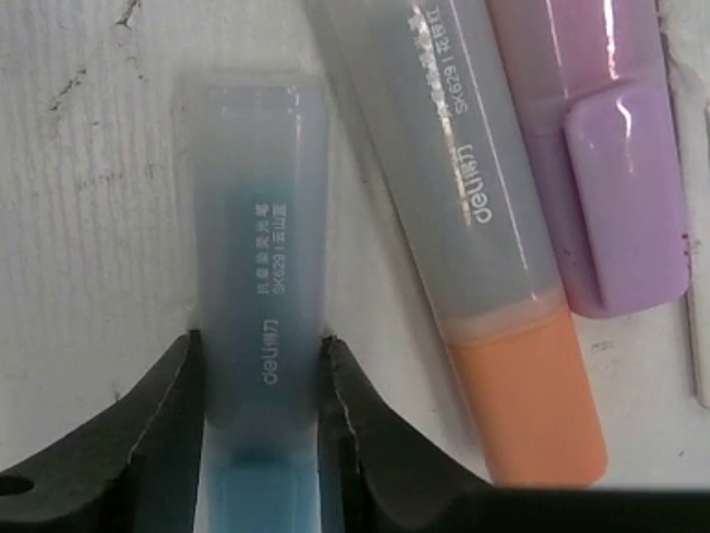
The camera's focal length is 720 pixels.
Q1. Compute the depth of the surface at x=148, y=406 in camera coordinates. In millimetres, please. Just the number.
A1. 100

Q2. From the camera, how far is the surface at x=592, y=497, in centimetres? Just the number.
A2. 3.4

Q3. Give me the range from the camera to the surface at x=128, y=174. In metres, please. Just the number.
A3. 0.129

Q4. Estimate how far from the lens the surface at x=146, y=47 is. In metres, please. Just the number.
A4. 0.120

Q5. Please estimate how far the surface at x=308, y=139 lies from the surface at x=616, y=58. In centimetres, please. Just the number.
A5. 5.0

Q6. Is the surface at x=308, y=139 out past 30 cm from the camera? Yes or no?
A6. no

